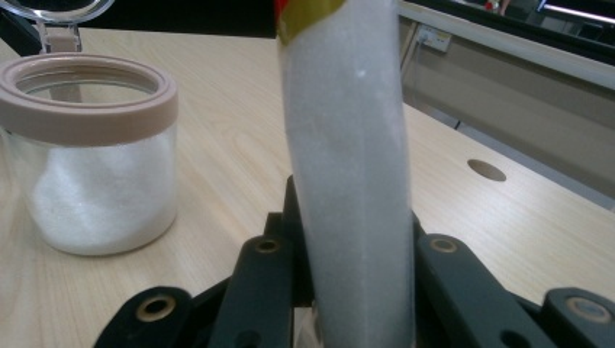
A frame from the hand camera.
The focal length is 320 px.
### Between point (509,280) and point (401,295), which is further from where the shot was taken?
point (509,280)

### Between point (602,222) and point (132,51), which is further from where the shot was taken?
point (132,51)

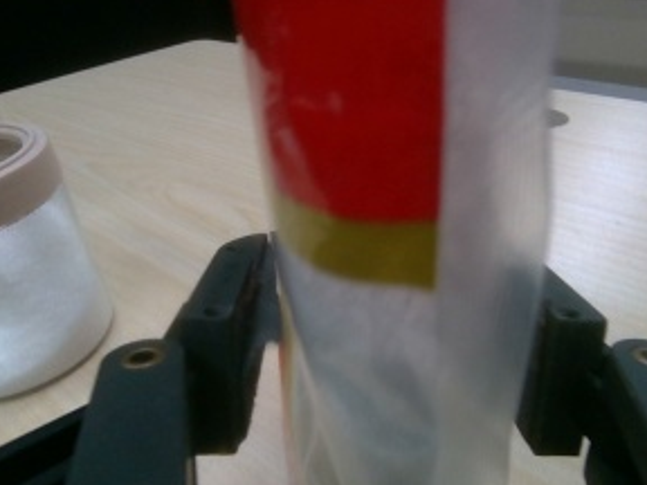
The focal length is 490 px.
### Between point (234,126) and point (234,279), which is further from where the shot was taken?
point (234,126)

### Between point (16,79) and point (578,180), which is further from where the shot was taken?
point (16,79)

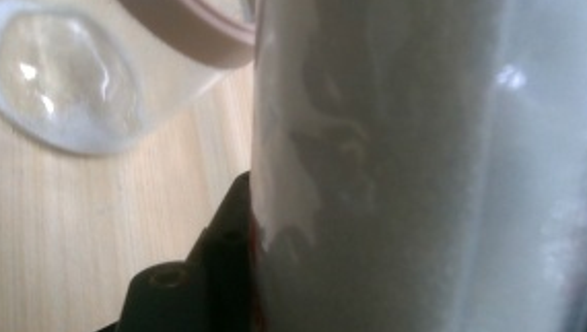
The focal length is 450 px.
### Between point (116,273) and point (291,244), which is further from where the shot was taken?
point (116,273)

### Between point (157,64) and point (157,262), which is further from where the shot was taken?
point (157,262)

